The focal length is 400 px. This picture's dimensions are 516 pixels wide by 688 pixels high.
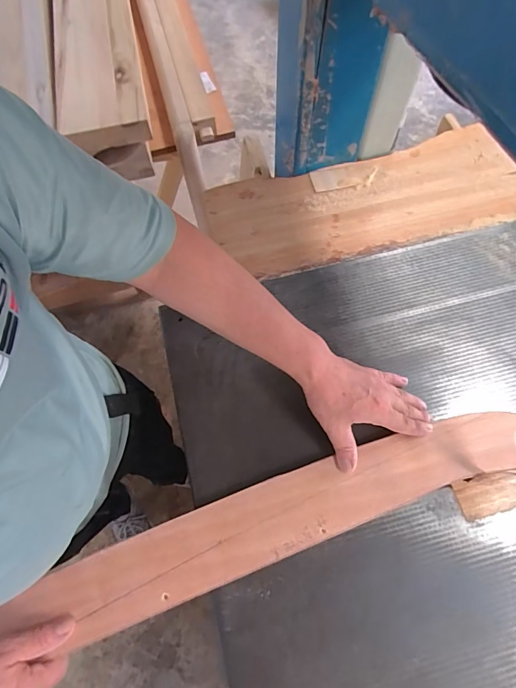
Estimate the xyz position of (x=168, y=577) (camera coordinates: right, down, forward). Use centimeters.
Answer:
(-9.7, 25.4, 44.0)

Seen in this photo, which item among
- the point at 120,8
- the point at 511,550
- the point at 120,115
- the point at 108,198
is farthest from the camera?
the point at 120,8

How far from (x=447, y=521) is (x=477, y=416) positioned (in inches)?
5.12

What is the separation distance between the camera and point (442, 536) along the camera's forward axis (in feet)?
1.529

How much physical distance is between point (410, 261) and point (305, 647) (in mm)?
503

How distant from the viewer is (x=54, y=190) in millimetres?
255

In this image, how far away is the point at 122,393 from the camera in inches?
23.01

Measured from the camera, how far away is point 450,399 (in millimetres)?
524

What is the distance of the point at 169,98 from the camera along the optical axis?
0.851 m

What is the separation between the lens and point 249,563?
0.442 meters

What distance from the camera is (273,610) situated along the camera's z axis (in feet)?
1.434

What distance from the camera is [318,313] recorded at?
1.859 ft

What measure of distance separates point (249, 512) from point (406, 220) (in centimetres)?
48.3

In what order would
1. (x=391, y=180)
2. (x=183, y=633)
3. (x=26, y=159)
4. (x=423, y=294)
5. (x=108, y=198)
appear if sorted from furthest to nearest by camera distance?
(x=183, y=633) → (x=391, y=180) → (x=423, y=294) → (x=108, y=198) → (x=26, y=159)

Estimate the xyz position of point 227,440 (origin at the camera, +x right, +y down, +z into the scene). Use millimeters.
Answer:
(-39, 122, 508)

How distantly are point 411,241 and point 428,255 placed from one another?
1.31 inches

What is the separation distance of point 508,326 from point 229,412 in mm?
401

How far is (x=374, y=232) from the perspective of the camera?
0.617 metres

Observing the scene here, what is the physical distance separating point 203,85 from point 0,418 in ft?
2.957

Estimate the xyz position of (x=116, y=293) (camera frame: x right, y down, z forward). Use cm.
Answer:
(-51.5, -18.4, 143.9)

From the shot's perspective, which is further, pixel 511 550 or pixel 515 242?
pixel 515 242

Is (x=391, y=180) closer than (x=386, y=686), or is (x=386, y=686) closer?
(x=386, y=686)

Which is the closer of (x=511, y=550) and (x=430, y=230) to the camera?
(x=511, y=550)
